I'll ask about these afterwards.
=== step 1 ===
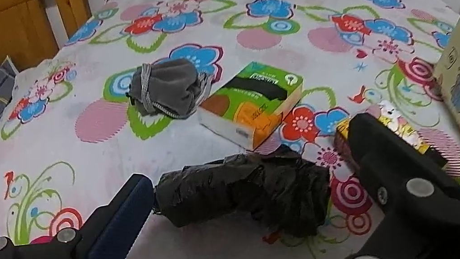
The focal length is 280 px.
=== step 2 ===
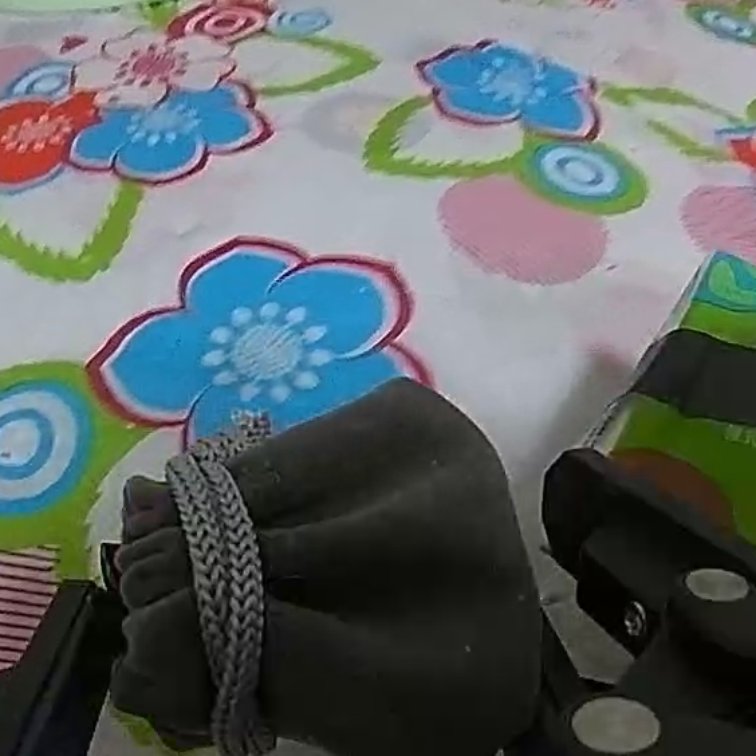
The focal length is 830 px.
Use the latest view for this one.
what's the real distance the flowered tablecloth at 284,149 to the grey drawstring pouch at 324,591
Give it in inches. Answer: About 8.4 in, straight-line.
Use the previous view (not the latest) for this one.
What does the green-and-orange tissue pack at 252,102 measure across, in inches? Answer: roughly 3.0 in
